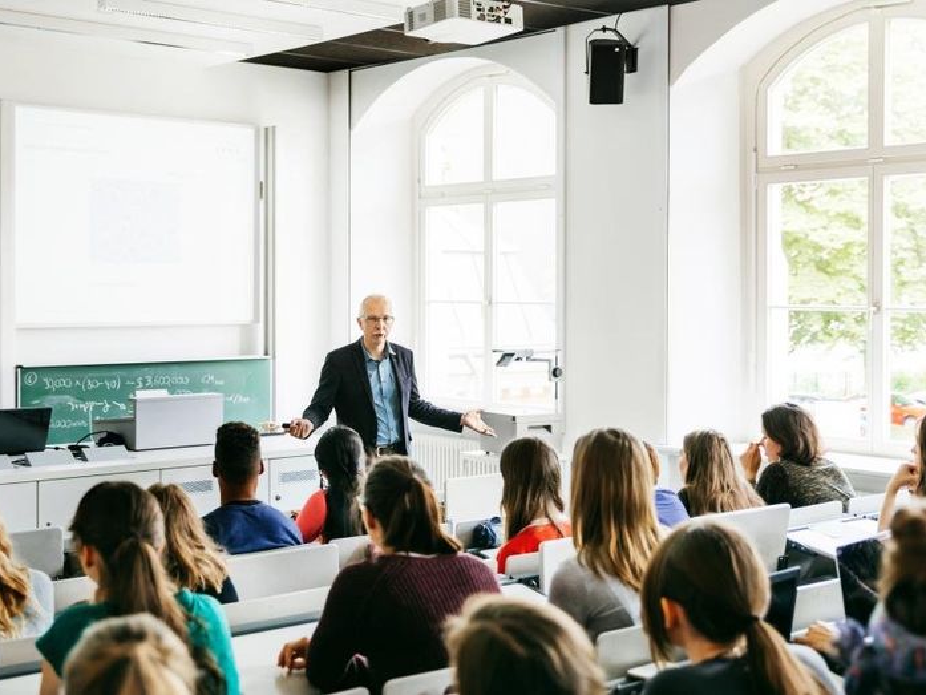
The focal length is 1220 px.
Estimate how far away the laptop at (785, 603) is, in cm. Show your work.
Edges: (797, 567), (786, 640)
Physical span ~ 16.6 cm
Apparent span = sqrt((797 - 786)**2 + (640 - 567)**2) = 74 px
Distance = focal length * physical span / apparent span = 1220 * 16.6 / 74 = 273.7 cm
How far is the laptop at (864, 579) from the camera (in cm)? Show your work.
Edges: (872, 536), (860, 624)
Physical span ~ 20.8 cm
Apparent span = sqrt((872 - 860)**2 + (624 - 536)**2) = 89 px
Distance = focal length * physical span / apparent span = 1220 * 20.8 / 89 = 285.1 cm
